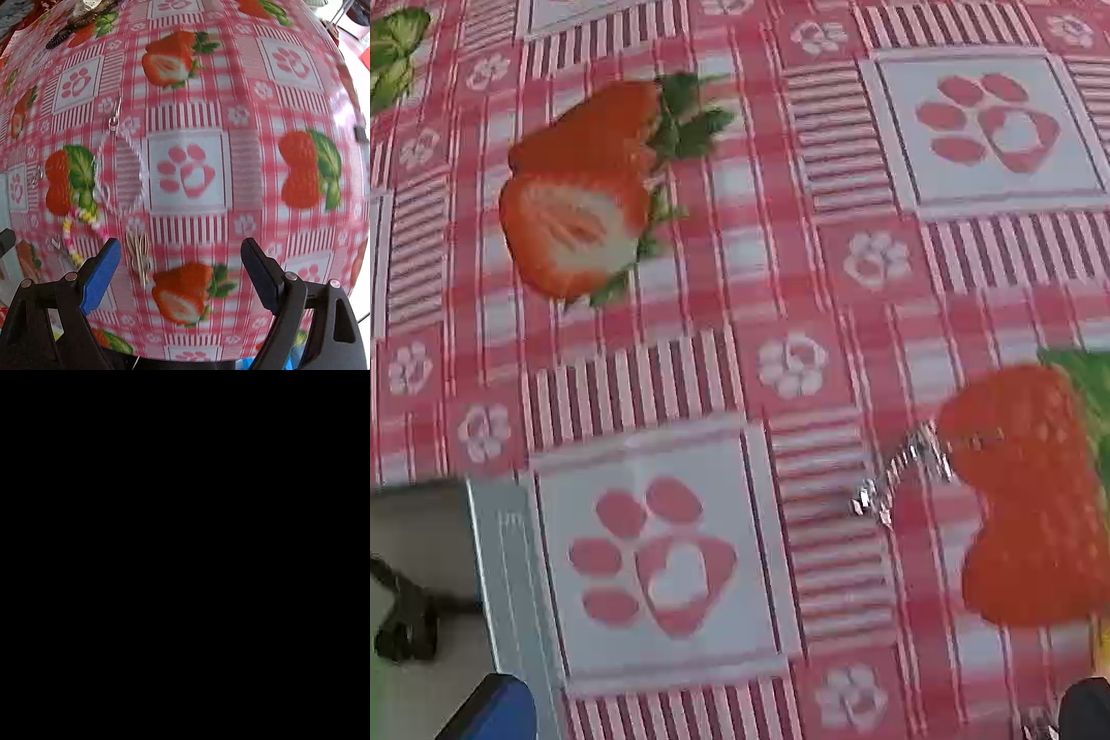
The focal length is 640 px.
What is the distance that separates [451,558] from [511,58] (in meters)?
0.195

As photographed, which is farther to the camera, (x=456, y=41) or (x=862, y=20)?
(x=456, y=41)

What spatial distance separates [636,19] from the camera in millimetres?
226

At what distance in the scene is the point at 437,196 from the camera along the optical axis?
218 mm

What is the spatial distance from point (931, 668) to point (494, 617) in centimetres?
11.8

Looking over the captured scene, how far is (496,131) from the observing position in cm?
22.1

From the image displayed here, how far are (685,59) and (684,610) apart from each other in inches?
7.42

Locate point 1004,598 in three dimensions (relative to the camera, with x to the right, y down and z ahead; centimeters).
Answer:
(7.3, 6.1, 15.7)

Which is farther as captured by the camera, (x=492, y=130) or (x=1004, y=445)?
(x=492, y=130)

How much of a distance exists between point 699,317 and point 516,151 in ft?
0.333

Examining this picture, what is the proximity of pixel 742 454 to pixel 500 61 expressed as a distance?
0.194m

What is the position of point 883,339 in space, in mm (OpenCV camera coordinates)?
(41, -9, 180)

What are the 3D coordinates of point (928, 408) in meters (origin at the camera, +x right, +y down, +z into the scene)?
(0.052, 0.010, 0.173)

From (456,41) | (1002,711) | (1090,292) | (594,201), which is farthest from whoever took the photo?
(456,41)

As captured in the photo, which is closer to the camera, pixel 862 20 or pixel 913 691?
pixel 913 691

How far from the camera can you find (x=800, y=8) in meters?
0.217

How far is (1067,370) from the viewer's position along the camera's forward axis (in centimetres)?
17.0

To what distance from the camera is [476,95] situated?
9.01 inches

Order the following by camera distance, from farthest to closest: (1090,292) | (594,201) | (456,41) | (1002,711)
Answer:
(456,41), (594,201), (1090,292), (1002,711)

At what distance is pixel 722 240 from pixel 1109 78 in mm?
159

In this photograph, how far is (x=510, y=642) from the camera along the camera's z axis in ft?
0.480

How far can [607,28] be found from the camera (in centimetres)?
22.7

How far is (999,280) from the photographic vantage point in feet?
0.590
